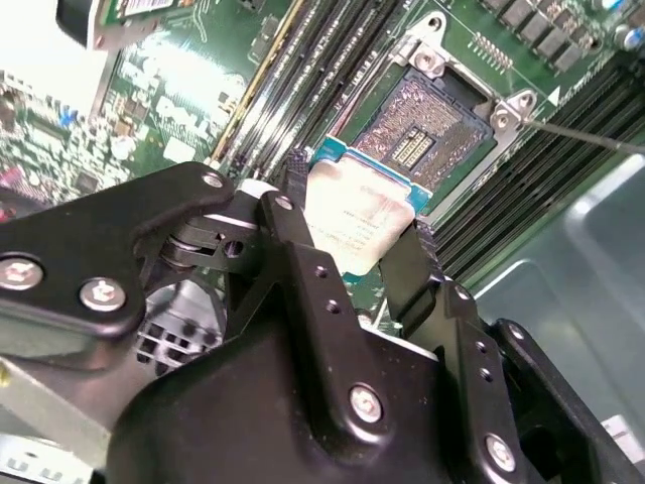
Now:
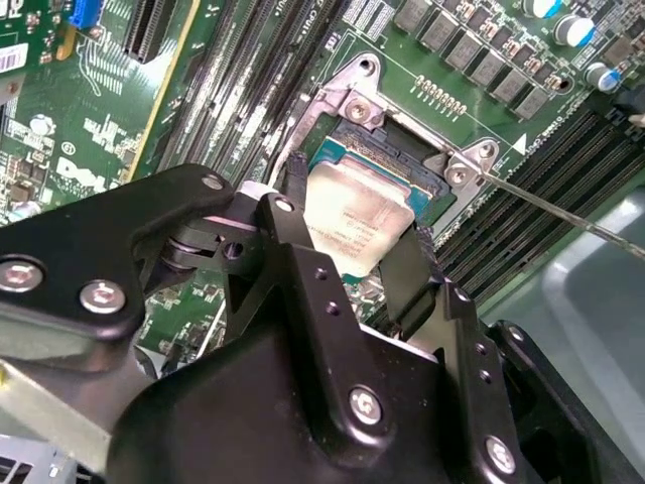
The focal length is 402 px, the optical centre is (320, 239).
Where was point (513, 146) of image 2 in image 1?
[548, 97]
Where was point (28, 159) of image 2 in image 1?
[133, 98]
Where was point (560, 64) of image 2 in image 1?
[593, 26]
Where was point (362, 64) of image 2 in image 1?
[430, 21]
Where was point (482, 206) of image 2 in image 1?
[517, 151]
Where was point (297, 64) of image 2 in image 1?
[380, 17]
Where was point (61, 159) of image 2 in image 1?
[162, 98]
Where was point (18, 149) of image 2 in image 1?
[126, 88]
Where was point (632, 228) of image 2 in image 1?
[643, 172]
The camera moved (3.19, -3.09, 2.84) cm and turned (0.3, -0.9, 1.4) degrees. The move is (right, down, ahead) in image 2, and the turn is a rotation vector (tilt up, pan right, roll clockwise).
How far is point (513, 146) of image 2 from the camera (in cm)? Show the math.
In image 1: (548, 97)
Lens distortion: small
Corrected for the turn = (548, 97) rotated by (-0.3, 0.9, -1.4) degrees = (552, 92)
Disparity in y = 92 - 146 = -54 px
Pixels from centre = 92 - 239 = -147 px
Depth = (focal length × move down - pixels from centre × move ahead) / disparity = (402 × (-3.09) - (-147) × 2.84) / (-54) = (-1242.18 - (-417.48)) / (-54) = -824.7 / (-54) = 15.3 cm
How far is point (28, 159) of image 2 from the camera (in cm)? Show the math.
In image 1: (133, 98)
Lens distortion: small
Corrected for the turn = (133, 98) rotated by (-0.3, 0.9, -1.4) degrees = (138, 106)
Disparity in x = 138 - 28 = 110 px
Pixels from centre = 138 - 320 = -182 px
Depth = (focal length × move right - pixels from centre × move ahead) / disparity = (402 × 3.19 - (-182) × 2.84) / 110 = (1282.38 - (-516.88)) / 110 = 1799.26 / 110 = 16.4 cm
